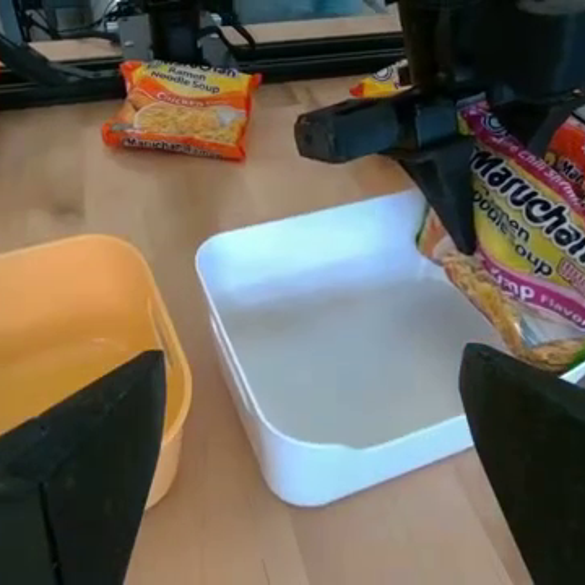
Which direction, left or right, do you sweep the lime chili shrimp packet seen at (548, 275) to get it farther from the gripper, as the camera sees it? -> right
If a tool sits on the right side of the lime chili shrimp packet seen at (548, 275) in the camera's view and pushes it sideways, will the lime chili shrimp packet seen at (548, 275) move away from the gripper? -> no
